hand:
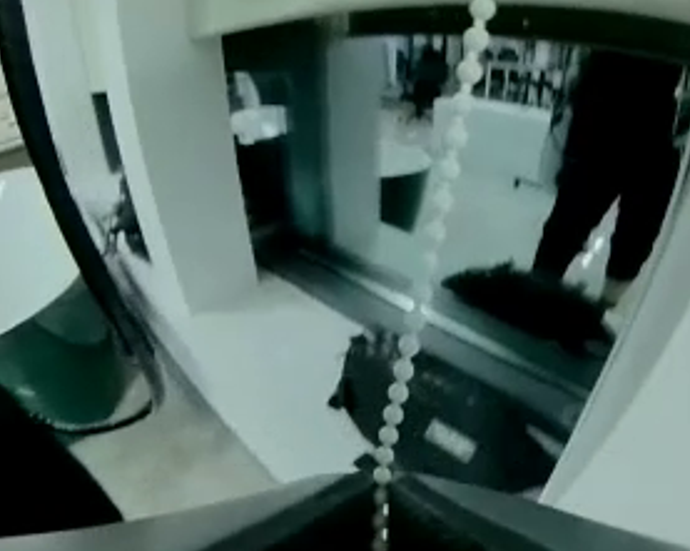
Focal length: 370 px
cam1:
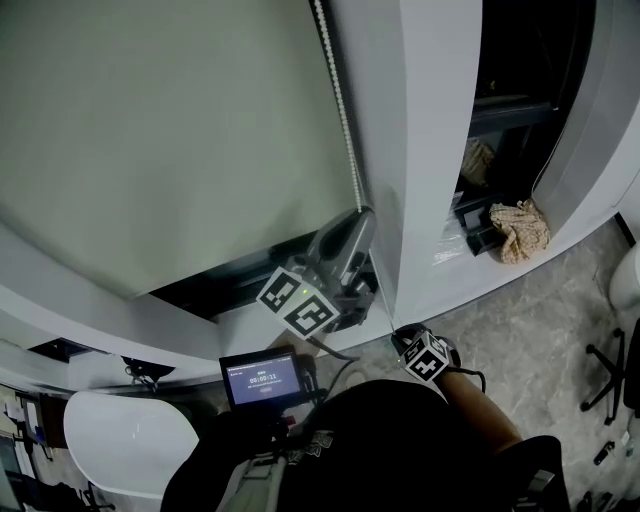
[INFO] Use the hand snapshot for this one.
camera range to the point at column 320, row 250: 38.4 inches
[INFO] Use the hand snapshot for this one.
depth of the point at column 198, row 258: 29.8 inches
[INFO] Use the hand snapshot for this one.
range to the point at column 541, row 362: 24.1 inches
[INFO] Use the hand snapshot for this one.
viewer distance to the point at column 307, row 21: 29.7 inches
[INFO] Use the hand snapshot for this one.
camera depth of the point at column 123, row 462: 36.7 inches
